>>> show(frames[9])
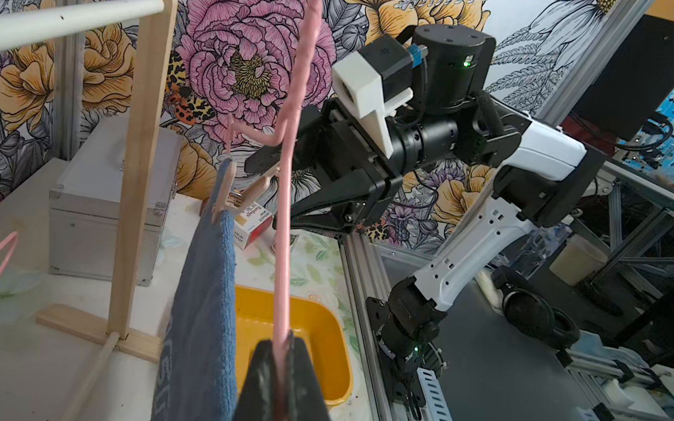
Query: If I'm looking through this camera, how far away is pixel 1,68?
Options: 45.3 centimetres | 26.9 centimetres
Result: 45.3 centimetres
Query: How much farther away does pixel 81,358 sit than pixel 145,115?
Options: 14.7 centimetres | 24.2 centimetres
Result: 14.7 centimetres
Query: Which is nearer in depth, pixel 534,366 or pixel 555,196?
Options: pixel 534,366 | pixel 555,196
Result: pixel 555,196
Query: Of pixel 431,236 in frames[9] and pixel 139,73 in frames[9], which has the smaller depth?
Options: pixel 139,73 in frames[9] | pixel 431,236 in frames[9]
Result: pixel 139,73 in frames[9]
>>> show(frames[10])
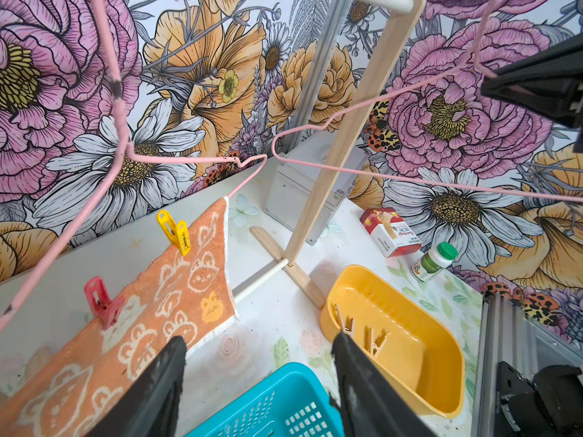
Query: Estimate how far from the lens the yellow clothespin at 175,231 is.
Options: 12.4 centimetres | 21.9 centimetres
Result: 21.9 centimetres
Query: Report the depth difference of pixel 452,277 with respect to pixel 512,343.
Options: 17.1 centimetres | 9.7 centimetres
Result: 9.7 centimetres
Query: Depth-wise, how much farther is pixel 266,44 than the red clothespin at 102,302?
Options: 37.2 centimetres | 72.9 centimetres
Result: 37.2 centimetres
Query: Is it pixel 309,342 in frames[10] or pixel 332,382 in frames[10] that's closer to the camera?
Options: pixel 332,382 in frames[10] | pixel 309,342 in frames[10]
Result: pixel 332,382 in frames[10]
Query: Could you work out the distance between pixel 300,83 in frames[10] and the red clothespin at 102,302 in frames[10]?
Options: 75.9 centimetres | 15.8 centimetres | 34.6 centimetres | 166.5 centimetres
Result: 75.9 centimetres
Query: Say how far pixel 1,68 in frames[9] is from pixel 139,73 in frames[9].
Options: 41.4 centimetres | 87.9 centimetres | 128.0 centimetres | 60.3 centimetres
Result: 41.4 centimetres
